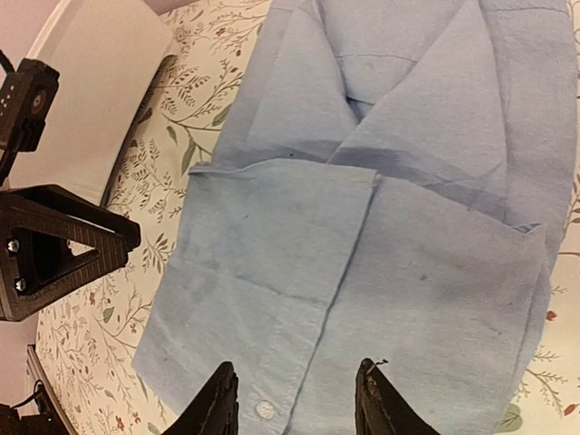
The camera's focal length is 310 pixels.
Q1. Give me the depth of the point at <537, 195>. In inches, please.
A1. about 5.5 in

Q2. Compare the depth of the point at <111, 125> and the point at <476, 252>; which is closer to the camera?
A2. the point at <476, 252>

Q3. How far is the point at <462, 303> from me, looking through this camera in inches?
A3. about 5.7 in

